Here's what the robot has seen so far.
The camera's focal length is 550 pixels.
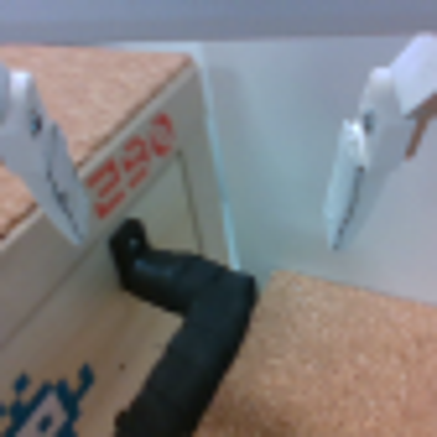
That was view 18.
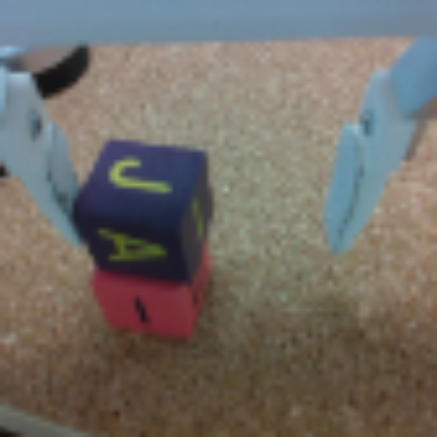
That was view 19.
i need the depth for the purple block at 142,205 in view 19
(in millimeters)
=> about 170 mm
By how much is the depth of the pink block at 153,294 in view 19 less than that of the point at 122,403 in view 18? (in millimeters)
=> 129 mm
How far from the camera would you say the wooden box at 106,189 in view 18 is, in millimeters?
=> about 276 mm
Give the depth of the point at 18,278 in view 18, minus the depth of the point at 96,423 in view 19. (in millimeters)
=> 36 mm
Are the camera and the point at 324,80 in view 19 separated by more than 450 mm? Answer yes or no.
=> no
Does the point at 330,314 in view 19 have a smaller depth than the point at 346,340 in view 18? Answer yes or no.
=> yes
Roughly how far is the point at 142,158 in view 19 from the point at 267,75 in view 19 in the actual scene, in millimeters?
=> about 158 mm
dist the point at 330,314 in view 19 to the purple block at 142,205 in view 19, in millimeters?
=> about 91 mm
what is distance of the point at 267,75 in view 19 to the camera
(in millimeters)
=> about 318 mm
